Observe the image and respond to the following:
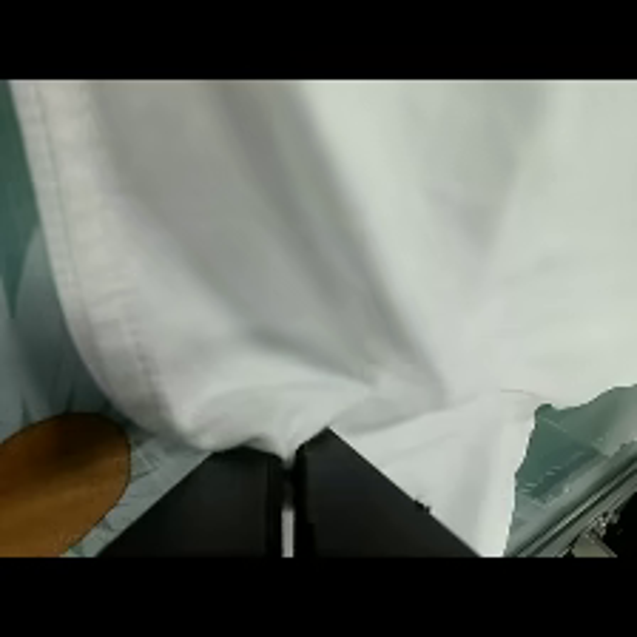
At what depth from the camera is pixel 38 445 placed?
13.1 centimetres

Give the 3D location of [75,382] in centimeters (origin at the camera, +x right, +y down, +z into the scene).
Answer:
(-4.2, 1.0, 13.0)

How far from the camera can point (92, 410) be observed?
136 millimetres

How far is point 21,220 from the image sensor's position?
11.0cm

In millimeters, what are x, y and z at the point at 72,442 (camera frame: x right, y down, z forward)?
(-44, 22, 135)

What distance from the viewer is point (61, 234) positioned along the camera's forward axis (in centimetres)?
11.5

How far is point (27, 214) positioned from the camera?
11.0 cm

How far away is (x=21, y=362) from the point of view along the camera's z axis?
0.121m

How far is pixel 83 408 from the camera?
0.134m

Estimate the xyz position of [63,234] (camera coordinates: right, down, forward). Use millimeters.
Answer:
(-39, -16, 115)

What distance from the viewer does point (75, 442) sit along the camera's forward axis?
136 mm

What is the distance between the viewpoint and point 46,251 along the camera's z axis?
0.115 m
